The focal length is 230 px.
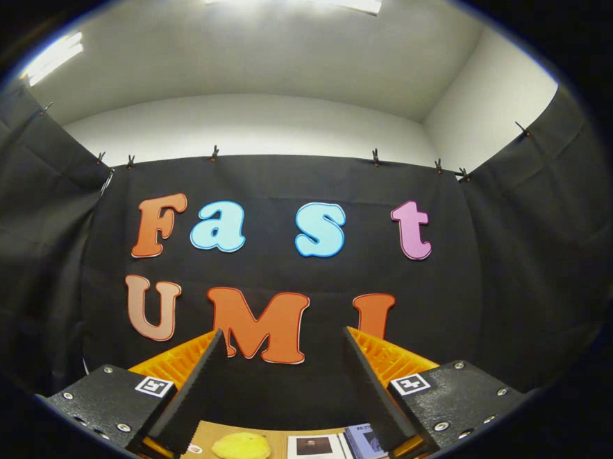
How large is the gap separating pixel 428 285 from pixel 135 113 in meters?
3.19

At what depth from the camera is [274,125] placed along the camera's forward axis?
1939 millimetres

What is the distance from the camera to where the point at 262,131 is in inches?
74.49

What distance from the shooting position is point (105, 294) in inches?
28.37

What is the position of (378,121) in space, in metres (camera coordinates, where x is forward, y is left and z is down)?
(2.213, -0.839, -1.389)

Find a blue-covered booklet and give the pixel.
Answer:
(364, 442)

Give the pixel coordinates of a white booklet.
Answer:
(314,453)

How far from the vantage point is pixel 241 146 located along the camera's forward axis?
180.1 cm

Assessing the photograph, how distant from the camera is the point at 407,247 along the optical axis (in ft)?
2.72

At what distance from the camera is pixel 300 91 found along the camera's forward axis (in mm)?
2074

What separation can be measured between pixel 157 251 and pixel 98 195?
2.175 feet

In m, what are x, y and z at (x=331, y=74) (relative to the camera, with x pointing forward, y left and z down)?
(1.824, -0.309, -1.841)

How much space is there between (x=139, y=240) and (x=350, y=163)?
1040mm

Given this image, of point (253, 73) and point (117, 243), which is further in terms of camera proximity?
point (253, 73)

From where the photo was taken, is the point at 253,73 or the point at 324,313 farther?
the point at 253,73

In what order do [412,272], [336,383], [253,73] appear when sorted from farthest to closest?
[253,73] → [412,272] → [336,383]

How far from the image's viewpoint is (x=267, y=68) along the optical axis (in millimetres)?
1728

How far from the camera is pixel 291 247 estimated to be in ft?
2.67

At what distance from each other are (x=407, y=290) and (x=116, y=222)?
1.37 metres
